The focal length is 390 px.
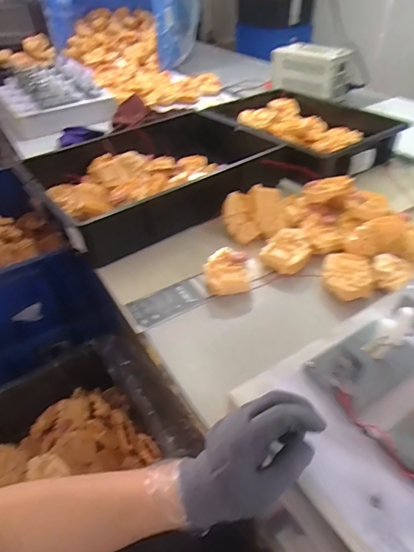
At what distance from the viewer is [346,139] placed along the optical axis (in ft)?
3.39

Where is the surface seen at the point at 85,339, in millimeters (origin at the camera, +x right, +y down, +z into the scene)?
(-324, 168, 1038)

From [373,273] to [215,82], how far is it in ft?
4.29

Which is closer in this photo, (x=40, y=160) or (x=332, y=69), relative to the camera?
(x=40, y=160)

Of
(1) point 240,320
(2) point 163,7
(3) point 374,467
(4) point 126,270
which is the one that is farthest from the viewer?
(2) point 163,7

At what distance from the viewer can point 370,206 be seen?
2.299 ft

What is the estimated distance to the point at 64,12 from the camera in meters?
1.82

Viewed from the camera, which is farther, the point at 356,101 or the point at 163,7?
the point at 163,7

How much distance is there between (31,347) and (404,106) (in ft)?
4.42

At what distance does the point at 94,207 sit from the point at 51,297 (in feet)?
1.01

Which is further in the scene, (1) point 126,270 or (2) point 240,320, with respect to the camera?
(1) point 126,270

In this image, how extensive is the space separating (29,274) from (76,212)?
23.9cm

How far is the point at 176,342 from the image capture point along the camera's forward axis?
0.57m

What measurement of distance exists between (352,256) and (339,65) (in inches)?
36.27

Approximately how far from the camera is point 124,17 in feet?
6.00

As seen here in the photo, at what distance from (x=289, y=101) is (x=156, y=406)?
0.94 meters

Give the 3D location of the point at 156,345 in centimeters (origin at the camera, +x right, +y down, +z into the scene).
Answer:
(-7.3, 10.0, 56.5)

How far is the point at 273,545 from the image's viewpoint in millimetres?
374

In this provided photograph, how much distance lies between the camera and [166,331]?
57.8 centimetres

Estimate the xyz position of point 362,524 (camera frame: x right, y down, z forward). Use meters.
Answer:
(0.127, 0.202, 0.318)

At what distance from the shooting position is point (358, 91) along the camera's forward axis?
1.35 m

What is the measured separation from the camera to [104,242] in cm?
68.3

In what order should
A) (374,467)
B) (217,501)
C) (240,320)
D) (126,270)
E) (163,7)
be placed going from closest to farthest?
(217,501) < (374,467) < (240,320) < (126,270) < (163,7)
